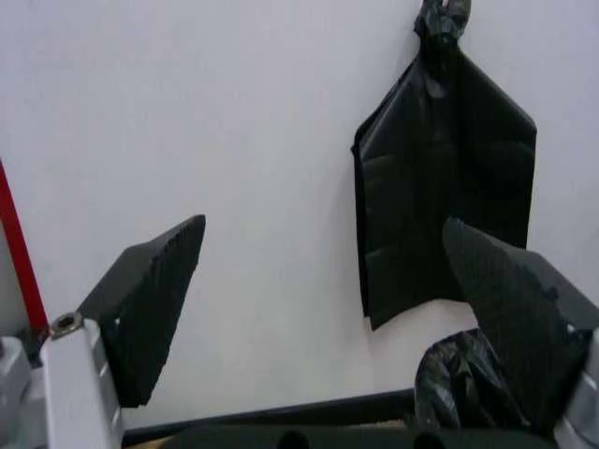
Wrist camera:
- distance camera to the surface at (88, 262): 57.4 centimeters
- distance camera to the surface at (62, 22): 48.5 centimeters
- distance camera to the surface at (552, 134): 56.5 centimeters
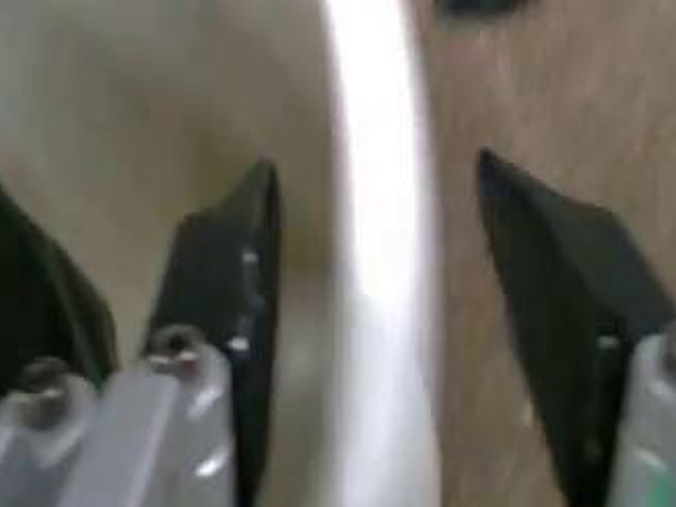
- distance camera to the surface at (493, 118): 38.4 centimeters
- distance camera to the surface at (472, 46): 39.8 centimeters
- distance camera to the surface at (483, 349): 35.3 centimeters
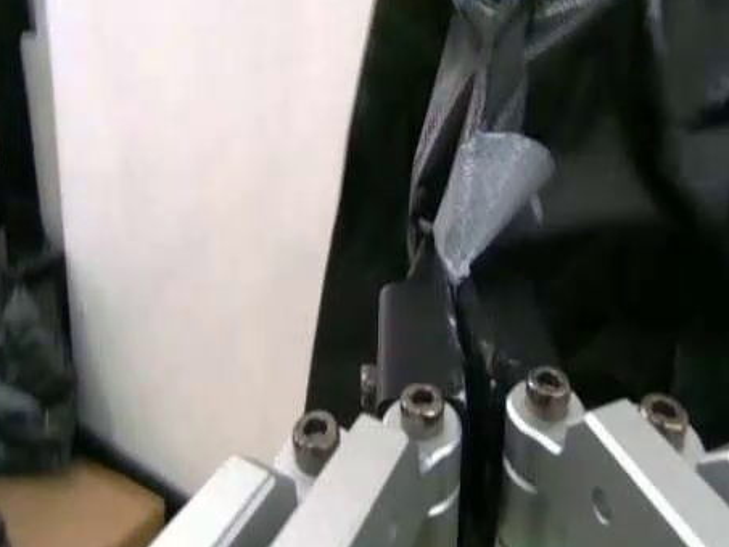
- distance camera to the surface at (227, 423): 65.7 centimeters
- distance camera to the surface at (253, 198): 57.5 centimeters
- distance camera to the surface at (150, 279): 70.6 centimeters
